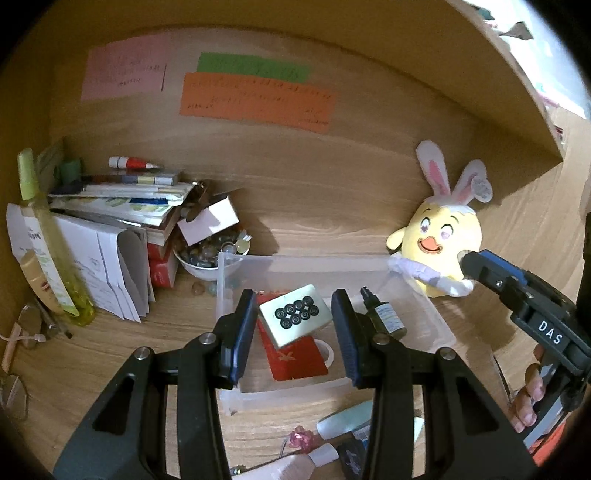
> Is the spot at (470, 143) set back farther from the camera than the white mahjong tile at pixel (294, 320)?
Yes.
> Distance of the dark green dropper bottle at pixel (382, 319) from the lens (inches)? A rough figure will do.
10 inches.
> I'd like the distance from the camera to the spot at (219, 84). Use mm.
233 millimeters.
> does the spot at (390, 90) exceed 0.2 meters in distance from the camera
Yes.
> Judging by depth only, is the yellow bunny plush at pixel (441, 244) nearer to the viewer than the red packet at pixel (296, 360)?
No.
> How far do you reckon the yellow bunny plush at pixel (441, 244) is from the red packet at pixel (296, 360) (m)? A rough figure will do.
0.29 meters.
